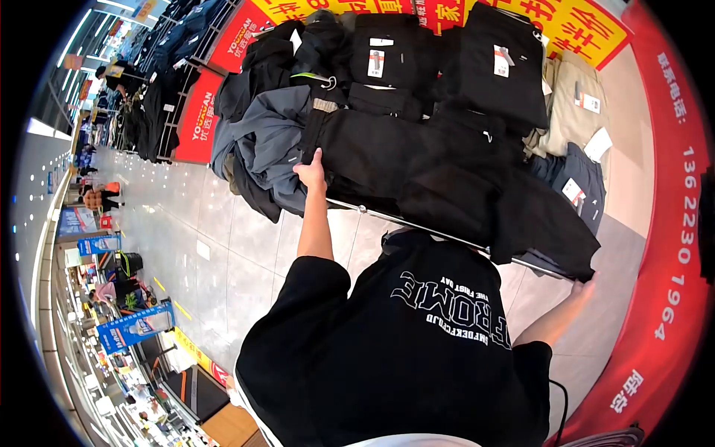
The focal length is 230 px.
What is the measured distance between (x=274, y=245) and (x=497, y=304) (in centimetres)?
163.4

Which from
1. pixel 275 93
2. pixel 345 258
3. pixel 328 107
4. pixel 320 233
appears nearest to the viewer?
pixel 320 233

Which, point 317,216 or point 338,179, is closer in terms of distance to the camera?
point 317,216

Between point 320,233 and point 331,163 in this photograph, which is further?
point 331,163

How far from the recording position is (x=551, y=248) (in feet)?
1.54

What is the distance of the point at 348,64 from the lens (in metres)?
0.63

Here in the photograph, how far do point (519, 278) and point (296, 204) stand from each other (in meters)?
1.34

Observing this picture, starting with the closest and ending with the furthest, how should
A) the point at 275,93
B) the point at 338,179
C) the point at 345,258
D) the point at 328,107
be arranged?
the point at 275,93 → the point at 328,107 → the point at 338,179 → the point at 345,258

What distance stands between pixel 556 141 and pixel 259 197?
3.013 feet

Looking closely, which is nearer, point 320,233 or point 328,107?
point 320,233

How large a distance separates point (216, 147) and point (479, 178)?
2.974ft

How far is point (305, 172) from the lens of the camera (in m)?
0.56

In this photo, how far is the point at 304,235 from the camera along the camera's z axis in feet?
1.51

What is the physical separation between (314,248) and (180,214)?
8.711 feet

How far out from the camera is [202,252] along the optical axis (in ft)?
6.20

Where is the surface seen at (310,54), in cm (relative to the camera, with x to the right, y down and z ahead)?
(-16.7, -51.3, 53.4)

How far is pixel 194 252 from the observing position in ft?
6.36

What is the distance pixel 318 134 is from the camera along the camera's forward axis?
1.928ft

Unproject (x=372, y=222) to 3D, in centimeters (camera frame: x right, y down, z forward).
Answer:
(3.8, -1.8, 143.1)

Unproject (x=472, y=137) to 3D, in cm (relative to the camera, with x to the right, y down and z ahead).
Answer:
(26.1, -21.7, 49.5)

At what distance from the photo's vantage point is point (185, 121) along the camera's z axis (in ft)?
3.46

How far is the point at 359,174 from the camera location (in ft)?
2.04

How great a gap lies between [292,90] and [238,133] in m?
0.21
